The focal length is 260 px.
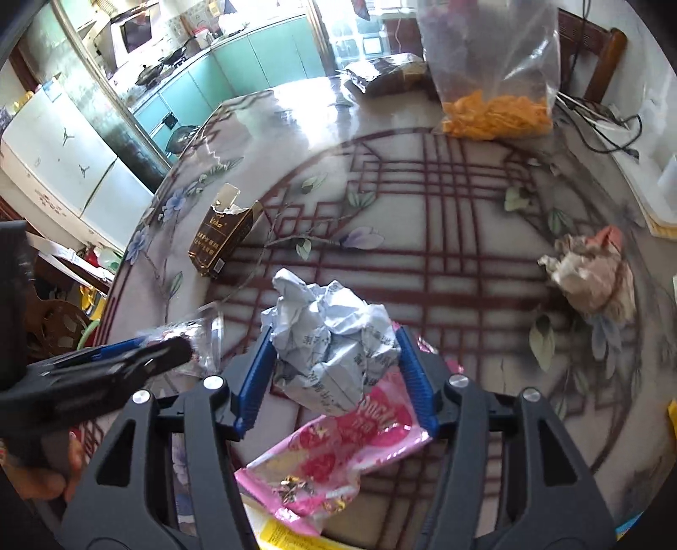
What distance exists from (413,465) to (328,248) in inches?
7.27

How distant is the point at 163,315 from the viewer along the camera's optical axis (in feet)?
0.772

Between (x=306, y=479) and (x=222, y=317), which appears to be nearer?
(x=306, y=479)

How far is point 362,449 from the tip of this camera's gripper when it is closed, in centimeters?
7.8

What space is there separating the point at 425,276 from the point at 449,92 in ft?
0.692

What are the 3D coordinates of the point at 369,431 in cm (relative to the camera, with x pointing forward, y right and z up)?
(13.8, 2.0, -10.4)

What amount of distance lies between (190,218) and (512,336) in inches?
14.44

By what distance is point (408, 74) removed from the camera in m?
0.295

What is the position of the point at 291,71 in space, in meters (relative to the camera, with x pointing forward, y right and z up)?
(1.939, -0.431, 1.839)

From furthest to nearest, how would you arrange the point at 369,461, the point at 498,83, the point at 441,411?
the point at 498,83 → the point at 369,461 → the point at 441,411

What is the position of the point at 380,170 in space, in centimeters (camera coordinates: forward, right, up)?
(25.3, 4.5, 9.7)

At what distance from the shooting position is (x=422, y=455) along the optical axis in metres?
0.132

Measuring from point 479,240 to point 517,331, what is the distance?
81 mm

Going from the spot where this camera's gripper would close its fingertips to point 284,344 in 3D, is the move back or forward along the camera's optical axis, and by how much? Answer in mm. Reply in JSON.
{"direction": "back", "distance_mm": 24}

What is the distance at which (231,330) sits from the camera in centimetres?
20.9

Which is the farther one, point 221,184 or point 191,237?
point 221,184

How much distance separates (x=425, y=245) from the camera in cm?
20.3

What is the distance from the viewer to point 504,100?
0.208 m

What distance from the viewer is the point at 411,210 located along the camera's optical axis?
0.222 m

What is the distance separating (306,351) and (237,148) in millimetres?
353

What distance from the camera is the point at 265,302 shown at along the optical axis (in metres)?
0.214

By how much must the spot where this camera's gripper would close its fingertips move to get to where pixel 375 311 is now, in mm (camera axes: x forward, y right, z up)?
(-18, 15, 16)

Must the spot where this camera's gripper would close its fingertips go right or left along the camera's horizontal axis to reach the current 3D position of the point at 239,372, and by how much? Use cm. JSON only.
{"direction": "left", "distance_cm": 3.5}

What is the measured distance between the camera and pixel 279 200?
0.874 ft

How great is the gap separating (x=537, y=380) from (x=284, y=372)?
17.3 centimetres

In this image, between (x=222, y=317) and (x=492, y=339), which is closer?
(x=492, y=339)

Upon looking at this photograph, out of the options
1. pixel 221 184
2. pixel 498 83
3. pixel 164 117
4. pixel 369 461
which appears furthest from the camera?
pixel 164 117
